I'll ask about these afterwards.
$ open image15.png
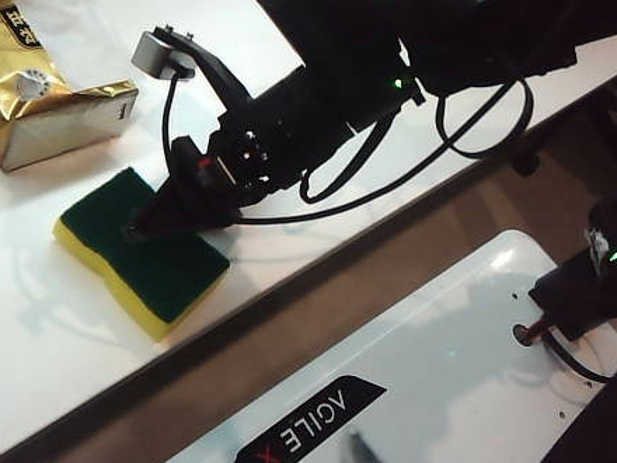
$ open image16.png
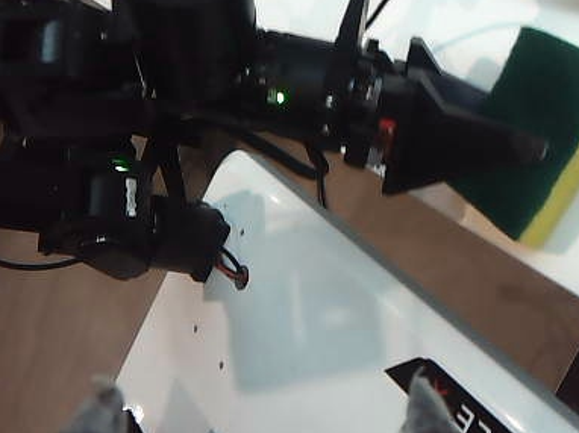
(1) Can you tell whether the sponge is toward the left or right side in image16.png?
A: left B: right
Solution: B
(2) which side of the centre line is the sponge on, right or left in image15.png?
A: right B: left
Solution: B
